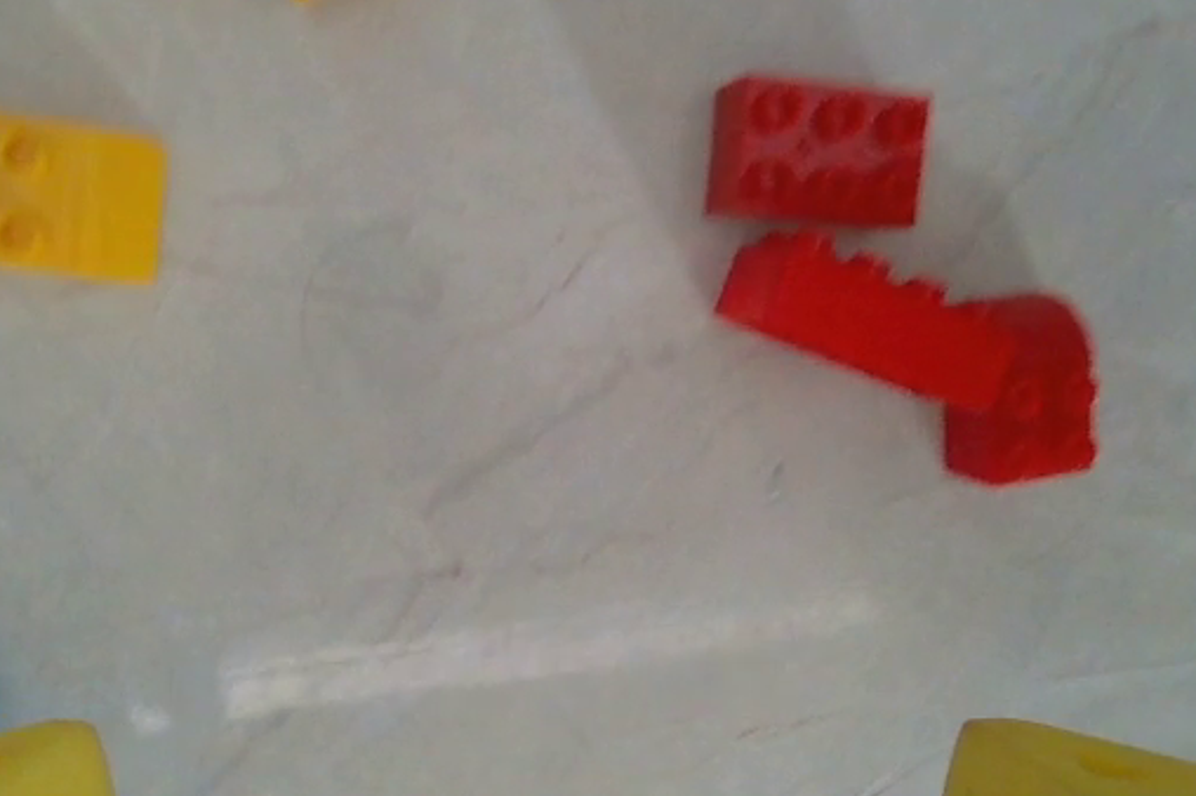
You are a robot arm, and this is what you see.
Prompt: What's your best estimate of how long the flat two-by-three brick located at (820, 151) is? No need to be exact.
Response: About 5 cm.

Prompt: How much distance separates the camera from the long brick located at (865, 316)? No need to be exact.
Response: Estimated at 21 cm.

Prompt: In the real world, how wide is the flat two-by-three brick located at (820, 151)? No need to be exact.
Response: Looks like 3 cm.

